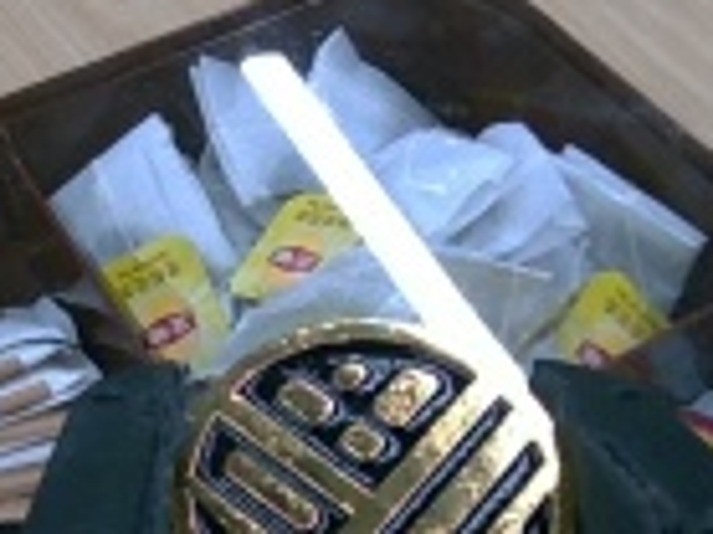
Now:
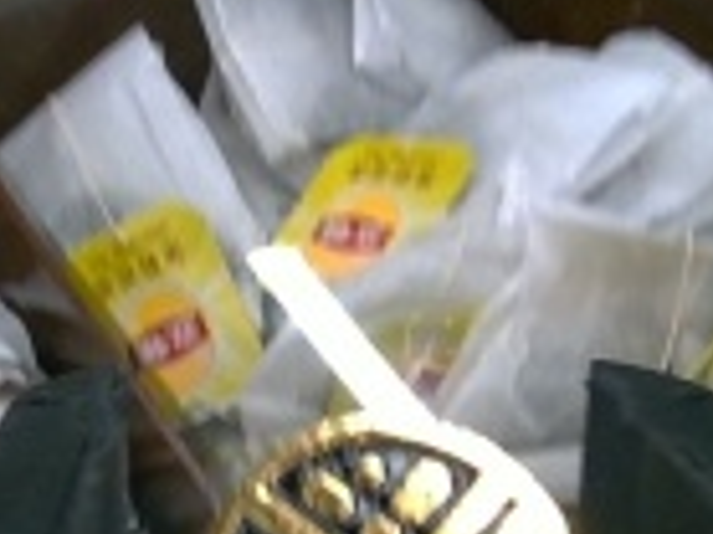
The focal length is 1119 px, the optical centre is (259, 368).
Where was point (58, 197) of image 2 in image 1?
[96, 229]
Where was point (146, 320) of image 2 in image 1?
[154, 315]
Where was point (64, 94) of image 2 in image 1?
[101, 158]
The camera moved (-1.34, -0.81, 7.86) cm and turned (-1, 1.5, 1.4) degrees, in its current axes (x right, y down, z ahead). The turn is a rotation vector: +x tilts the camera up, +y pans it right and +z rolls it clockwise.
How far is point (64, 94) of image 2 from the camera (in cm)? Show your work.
Same point in image 1: (101, 158)
Lens distortion: small
Corrected for the turn = (101, 158) rotated by (1, -1.5, -1.4) degrees = (65, 141)
Parallax in y = 141 − 94 = 47 px
Pixels from centre = 141 − 368 = -227 px
Depth = (focal length × move down − pixels from centre × move ahead) / parallax = (1119 × (-0.81) − (-227) × 7.86) / 47 = (-906.39 − (-1784.22)) / 47 = 877.83 / 47 = 18.7 cm
